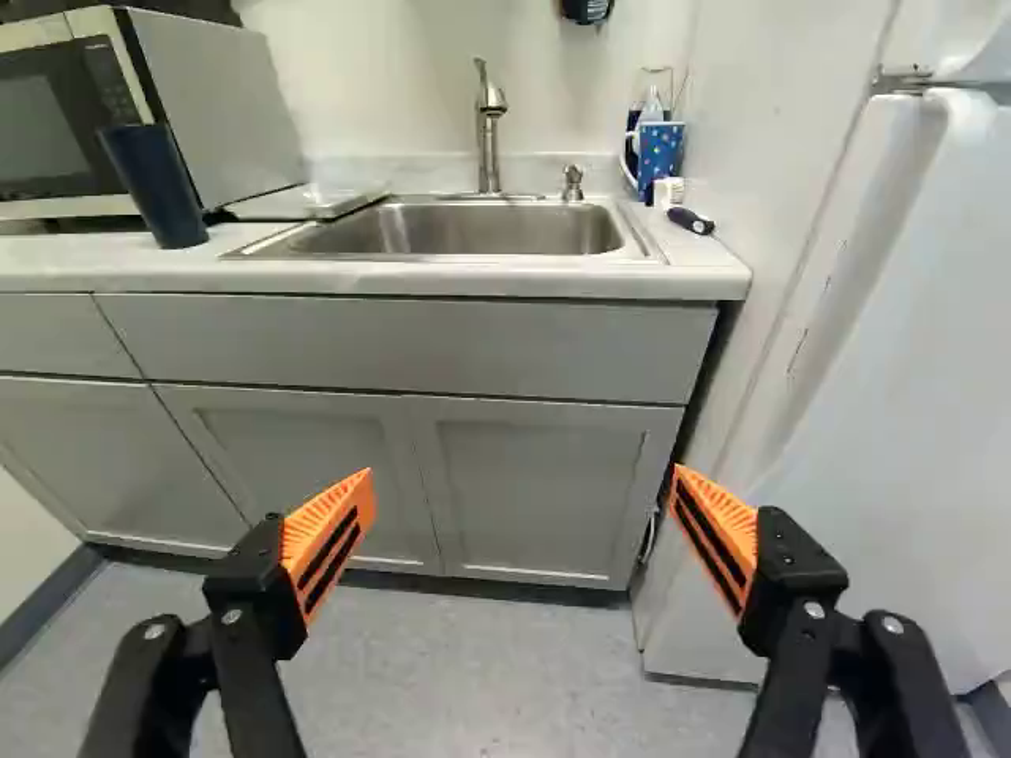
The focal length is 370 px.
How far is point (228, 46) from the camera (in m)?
0.68
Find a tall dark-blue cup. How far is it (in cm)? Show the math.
Location: (152, 185)
Edge pixels: (131, 196), (185, 169)
Span in the image = sqrt((185 - 131)^2 + (196 - 169)^2) = 60 px
Physical span: about 8.2 cm
Distance from the camera = focal length * physical span / span in the image = 370 * 8.2 / 60 = 50.6 cm
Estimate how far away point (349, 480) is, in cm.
16.2
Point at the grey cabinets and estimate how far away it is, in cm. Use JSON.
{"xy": [537, 482], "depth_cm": 68.1}
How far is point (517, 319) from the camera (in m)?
0.51
